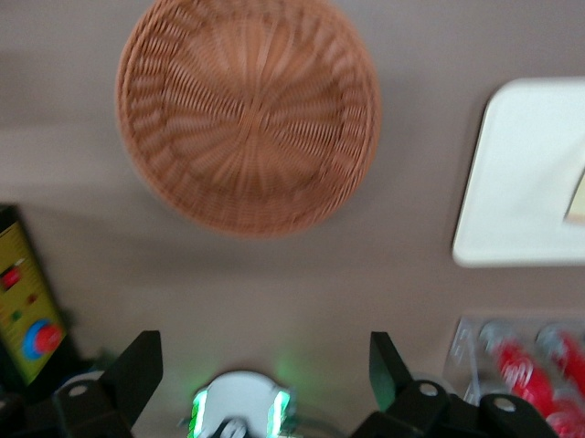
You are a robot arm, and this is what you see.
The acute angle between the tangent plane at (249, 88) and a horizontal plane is 2°.
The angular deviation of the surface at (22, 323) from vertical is 2°.
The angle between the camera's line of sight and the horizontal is 61°.
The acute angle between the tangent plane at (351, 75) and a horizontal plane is 59°.
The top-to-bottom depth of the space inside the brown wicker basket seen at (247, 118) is 1.7 inches.
